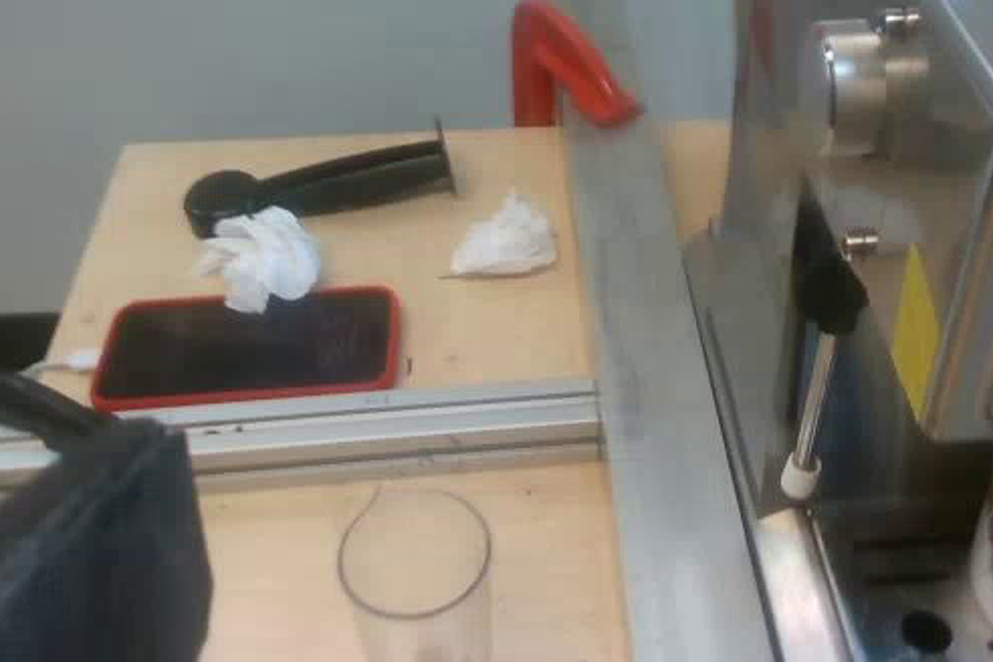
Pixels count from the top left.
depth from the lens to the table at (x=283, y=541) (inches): 21.7
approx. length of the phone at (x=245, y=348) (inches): 5.9
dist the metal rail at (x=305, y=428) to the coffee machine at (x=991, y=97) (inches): 15.7
